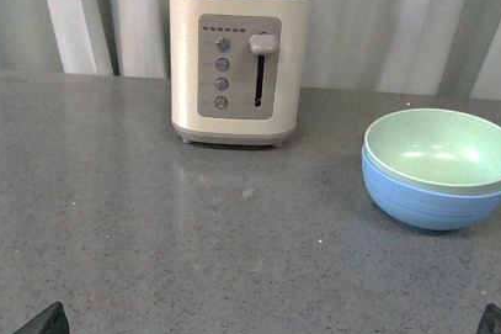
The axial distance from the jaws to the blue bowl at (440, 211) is 28.0 centimeters.
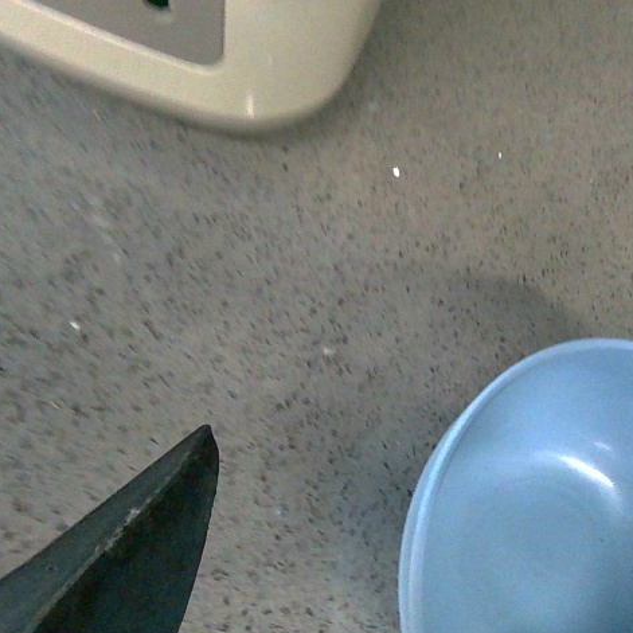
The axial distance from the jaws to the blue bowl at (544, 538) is 4.3 centimeters.
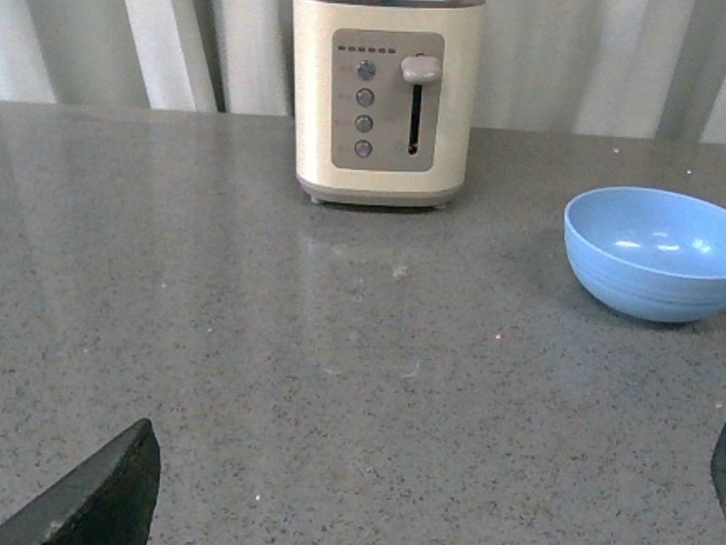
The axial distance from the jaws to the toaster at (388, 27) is 44.5 centimeters.
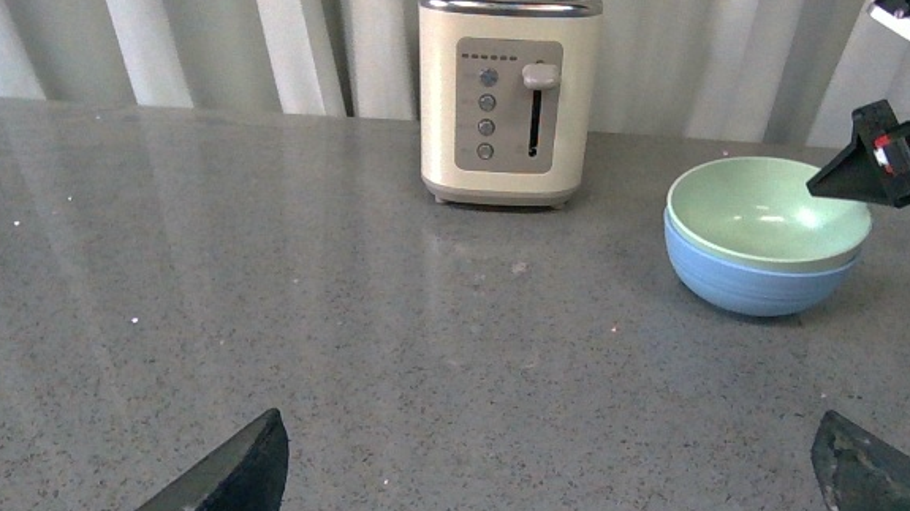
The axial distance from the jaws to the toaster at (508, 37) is 44.6 centimeters.
